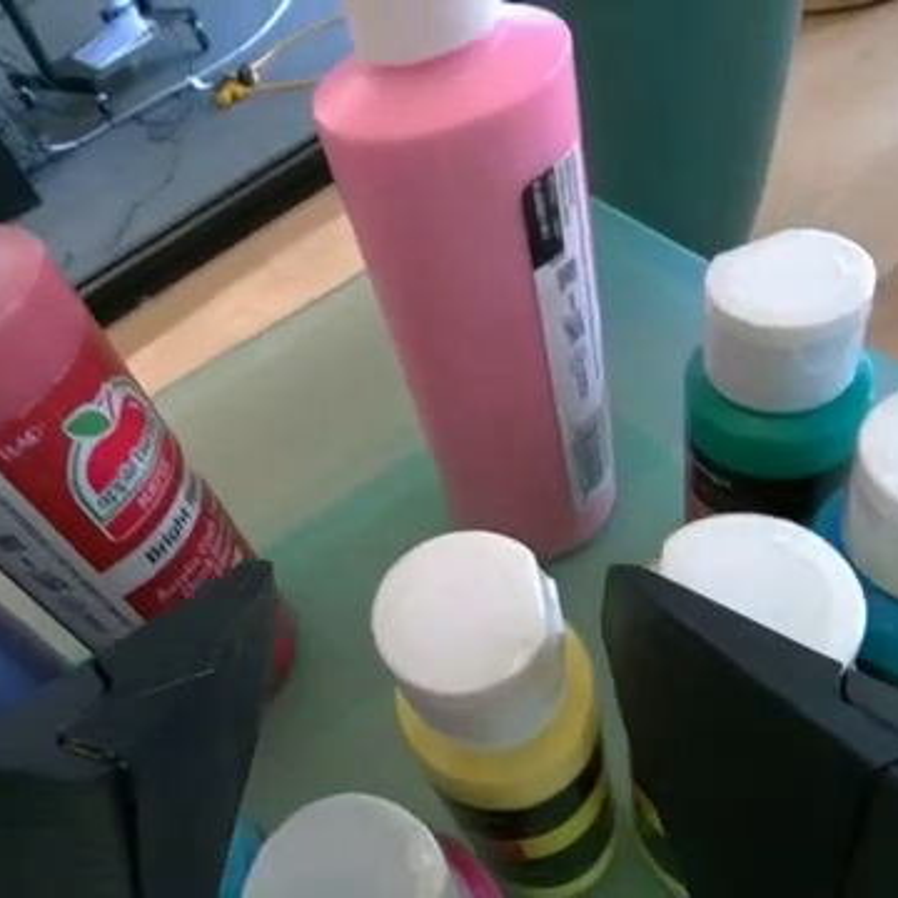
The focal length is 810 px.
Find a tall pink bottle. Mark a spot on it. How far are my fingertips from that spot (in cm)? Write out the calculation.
Where the fingertips would meet: pixel (436, 598), depth ≈ 11.0 cm
Tall pink bottle: pixel (445, 111), depth ≈ 13.6 cm
Forward = object depth - fingertip depth = 13.6 - 11.0 = 2.6 cm
Right of the fingertips ≈ 0.4 cm
Down from the fingertips ≈ -7.8 cm
Distance = √(forward² + right² + down²) = √(2.6² + 0.4² + (-7.8)²) = 8.2 cm
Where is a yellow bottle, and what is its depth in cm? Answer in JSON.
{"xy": [480, 647], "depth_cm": 11.1}
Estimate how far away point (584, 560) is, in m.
0.23
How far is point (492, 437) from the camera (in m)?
0.19
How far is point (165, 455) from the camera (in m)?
0.18
